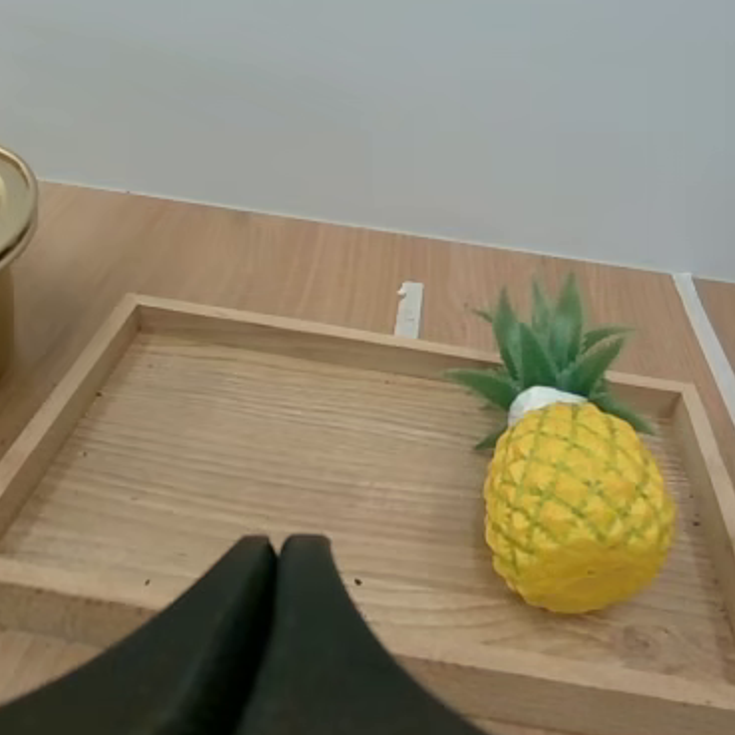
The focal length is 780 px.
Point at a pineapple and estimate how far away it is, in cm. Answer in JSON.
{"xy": [578, 508], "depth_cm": 22.1}
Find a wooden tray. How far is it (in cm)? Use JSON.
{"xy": [202, 425], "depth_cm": 30.9}
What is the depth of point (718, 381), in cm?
38.7
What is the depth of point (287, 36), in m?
0.421
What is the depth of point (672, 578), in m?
0.270
